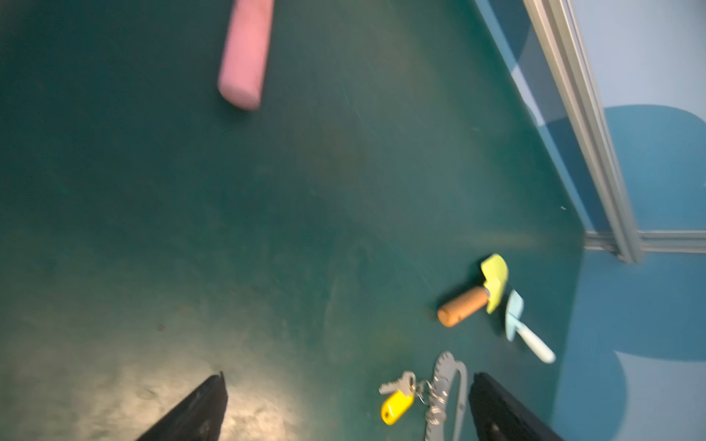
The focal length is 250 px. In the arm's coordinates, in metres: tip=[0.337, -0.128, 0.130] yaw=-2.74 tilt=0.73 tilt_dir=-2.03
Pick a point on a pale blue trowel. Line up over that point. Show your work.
Pale blue trowel: pixel (516, 304)
Spot straight below the gripper: (260, 313)
Offset right in the picture ≈ 0.408 m
Offset up in the picture ≈ -0.048 m, ignoring height (the point only appears above the landing spot because of the viewpoint)
Picture right, in the arm's axes = (cos(yaw), sin(yaw)) = (cos(-2.74), sin(-2.74)) = (-0.920, -0.391)
Picture up, in the arm's axes = (-sin(yaw), cos(yaw)) = (0.391, -0.920)
Move = offset right × picture right + offset up × picture up = 0.408 × (-0.920, -0.391) + (-0.048) × (0.391, -0.920) = (-0.394, -0.115) m
New position = tip + move = (0.337, -0.128) + (-0.394, -0.115) = (-0.057, -0.243) m
Distance to move = √((-0.394)² + (-0.115)²) = 0.410 m
Already lined up (within 0.02 m)? 0.410 ≥ 0.02, so no
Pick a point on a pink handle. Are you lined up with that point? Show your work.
Pink handle: pixel (241, 77)
Spot straight below the gripper: (260, 313)
Offset right in the picture ≈ -0.018 m
Offset up in the picture ≈ 0.148 m
Picture right, in the arm's axes = (cos(yaw), sin(yaw)) = (cos(-2.74), sin(-2.74)) = (-0.920, -0.391)
Picture up, in the arm's axes = (-sin(yaw), cos(yaw)) = (0.391, -0.920)
Move = offset right × picture right + offset up × picture up = -0.018 × (-0.920, -0.391) + 0.148 × (0.391, -0.920) = (0.074, -0.129) m
New position = tip + move = (0.337, -0.128) + (0.074, -0.129) = (0.411, -0.257) m
Distance to move = √(0.074² + (-0.129)²) = 0.149 m
Lined up (within 0.02 m)? 0.149 ≥ 0.02, so no
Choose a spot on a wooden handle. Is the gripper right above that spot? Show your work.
Wooden handle: pixel (471, 300)
Spot straight below the gripper: (260, 313)
Offset right in the picture ≈ 0.257 m
Offset up in the picture ≈ -0.021 m, ignoring height (the point only appears above the landing spot because of the viewpoint)
Picture right, in the arm's axes = (cos(yaw), sin(yaw)) = (cos(-2.74), sin(-2.74)) = (-0.920, -0.391)
Picture up, in the arm's axes = (-sin(yaw), cos(yaw)) = (0.391, -0.920)
Move = offset right × picture right + offset up × picture up = 0.257 × (-0.920, -0.391) + (-0.021) × (0.391, -0.920) = (-0.245, -0.081) m
New position = tip + move = (0.337, -0.128) + (-0.245, -0.081) = (0.092, -0.209) m
Distance to move = √((-0.245)² + (-0.081)²) = 0.258 m
Lined up (within 0.02 m)? 0.258 ≥ 0.02, so no
